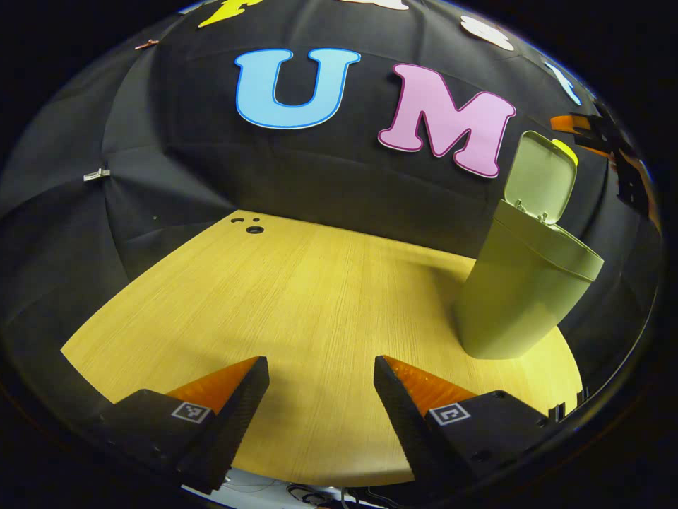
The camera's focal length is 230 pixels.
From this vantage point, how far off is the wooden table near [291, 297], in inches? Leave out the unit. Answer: 16.8
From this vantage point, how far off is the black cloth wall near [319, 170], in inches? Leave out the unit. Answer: 23.2
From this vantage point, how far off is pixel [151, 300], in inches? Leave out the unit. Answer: 12.2
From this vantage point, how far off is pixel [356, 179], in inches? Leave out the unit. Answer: 23.5
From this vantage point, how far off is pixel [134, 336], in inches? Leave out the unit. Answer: 9.0
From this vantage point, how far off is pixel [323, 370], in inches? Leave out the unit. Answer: 11.5
